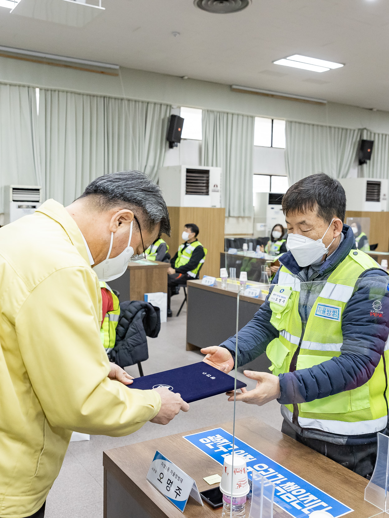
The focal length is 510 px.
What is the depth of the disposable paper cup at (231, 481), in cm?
117.6
